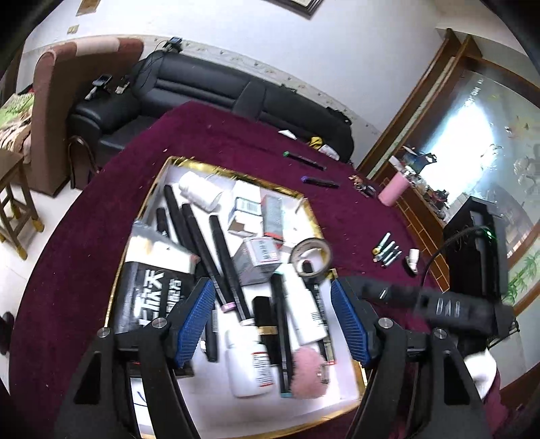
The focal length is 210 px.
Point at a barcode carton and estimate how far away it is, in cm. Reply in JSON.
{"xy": [255, 259], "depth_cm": 19.3}
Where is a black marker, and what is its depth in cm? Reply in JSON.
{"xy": [306, 160], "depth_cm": 56.5}
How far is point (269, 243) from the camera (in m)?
0.212
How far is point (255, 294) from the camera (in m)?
0.215
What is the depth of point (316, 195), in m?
0.459
